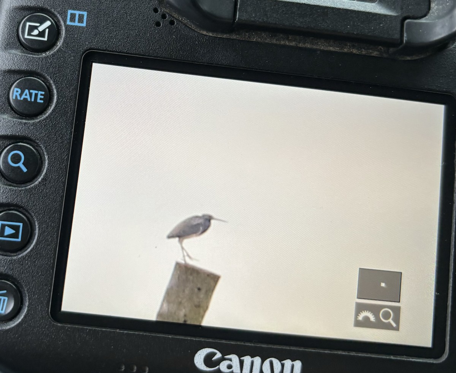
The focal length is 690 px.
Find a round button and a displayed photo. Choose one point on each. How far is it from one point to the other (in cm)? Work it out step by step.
Round button: pixel (29, 96), depth ≈ 12.8 cm
Displayed photo: pixel (256, 208), depth ≈ 12.9 cm
Offset across the image ≈ 4.7 cm
Depth offset = 12.9 - 12.8 = 0.1 cm
Distance = √(offset across the image² + depth offset²) = √(4.7² + 0.1²) = 4.7 cm
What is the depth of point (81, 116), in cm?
12.9
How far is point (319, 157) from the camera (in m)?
0.130
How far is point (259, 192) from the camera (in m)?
0.129
